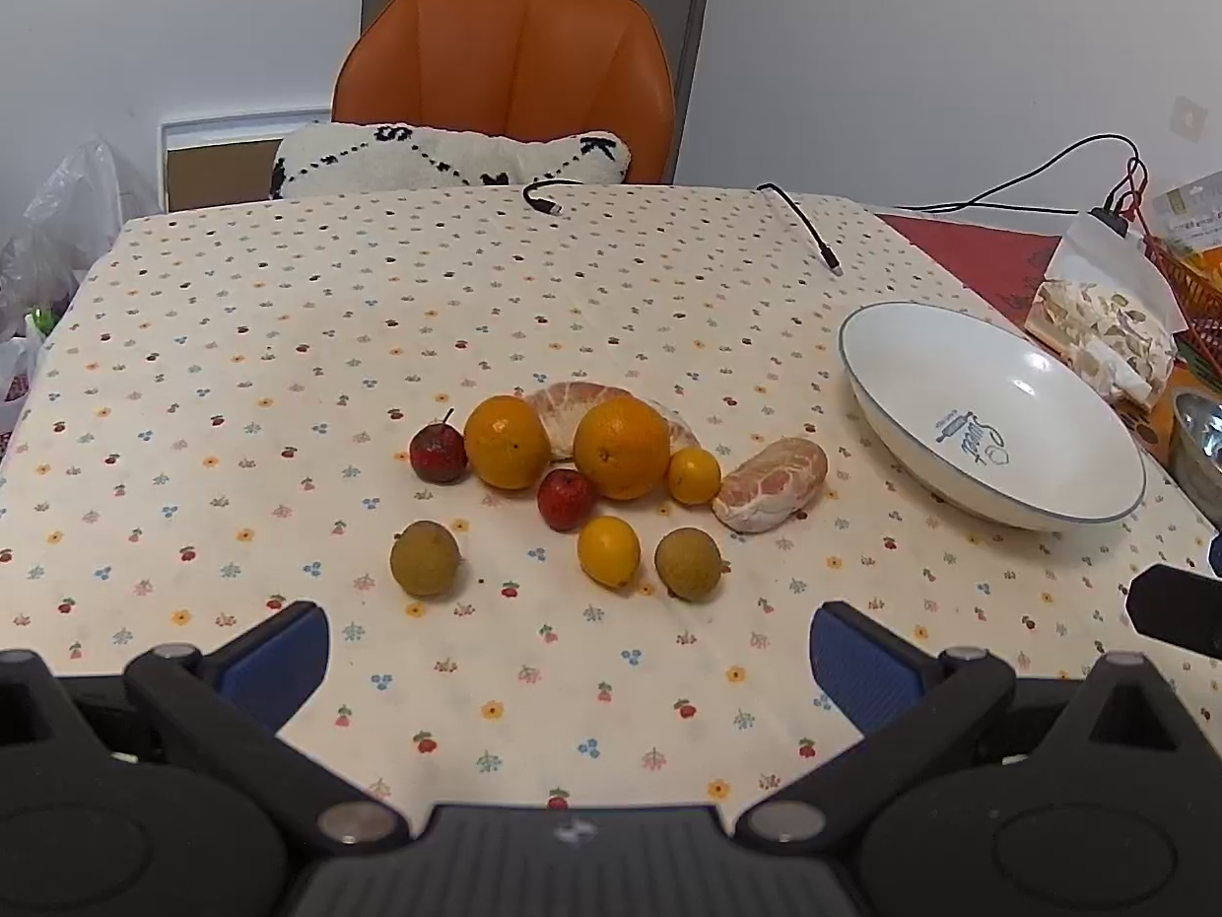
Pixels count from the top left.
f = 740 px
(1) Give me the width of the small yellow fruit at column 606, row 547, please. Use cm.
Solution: 2.4 cm
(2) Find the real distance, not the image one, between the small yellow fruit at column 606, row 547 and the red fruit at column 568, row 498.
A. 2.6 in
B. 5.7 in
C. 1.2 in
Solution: C
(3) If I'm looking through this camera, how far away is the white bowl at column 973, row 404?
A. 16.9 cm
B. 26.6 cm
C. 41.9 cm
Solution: C
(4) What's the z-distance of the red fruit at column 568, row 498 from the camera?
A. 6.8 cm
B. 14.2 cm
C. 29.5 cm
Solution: C
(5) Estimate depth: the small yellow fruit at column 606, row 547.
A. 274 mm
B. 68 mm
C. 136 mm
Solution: A
